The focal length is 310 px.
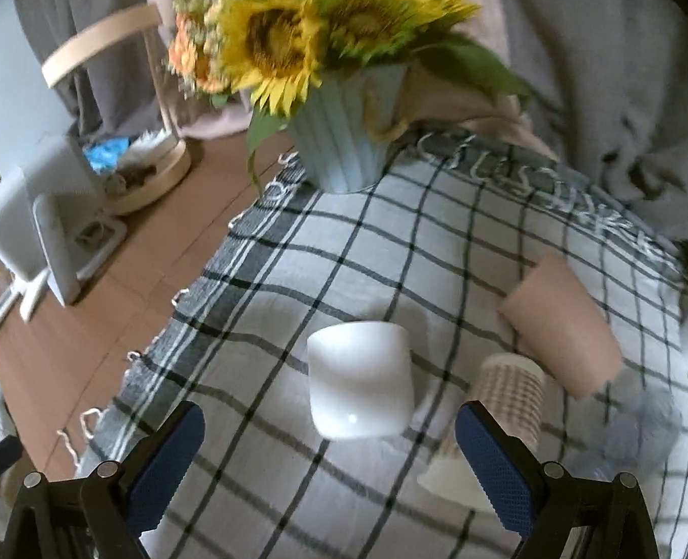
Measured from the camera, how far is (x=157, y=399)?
0.211 m

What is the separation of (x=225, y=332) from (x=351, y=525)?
181mm

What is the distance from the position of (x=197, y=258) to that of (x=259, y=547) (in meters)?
0.282

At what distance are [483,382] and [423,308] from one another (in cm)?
9.4

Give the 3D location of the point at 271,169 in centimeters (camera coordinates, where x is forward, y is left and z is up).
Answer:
(40.3, 9.8, 15.4)

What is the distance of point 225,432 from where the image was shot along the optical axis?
0.643 feet

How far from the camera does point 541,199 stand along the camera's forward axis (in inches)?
13.22

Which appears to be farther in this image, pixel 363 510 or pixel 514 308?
pixel 514 308

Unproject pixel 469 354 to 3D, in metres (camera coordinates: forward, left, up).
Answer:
(0.227, -0.100, -0.057)

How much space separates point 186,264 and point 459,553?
0.362 meters

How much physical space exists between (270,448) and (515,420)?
6.37 inches

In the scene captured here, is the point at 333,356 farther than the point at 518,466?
Yes

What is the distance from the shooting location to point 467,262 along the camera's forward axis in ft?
0.932

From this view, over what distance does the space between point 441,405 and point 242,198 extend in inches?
12.64

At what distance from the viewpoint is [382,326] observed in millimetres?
176

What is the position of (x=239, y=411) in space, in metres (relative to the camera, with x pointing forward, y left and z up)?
(0.206, 0.077, -0.097)

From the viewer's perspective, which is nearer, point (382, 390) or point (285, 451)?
point (382, 390)

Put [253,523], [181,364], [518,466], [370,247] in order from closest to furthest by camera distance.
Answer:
[518,466]
[253,523]
[181,364]
[370,247]

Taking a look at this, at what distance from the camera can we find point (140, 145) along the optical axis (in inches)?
15.43

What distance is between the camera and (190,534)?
14.6 cm

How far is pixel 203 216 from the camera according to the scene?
0.353 metres

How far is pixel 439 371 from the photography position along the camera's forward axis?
221mm

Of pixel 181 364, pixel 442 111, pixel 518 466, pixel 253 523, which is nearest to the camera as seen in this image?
pixel 518 466
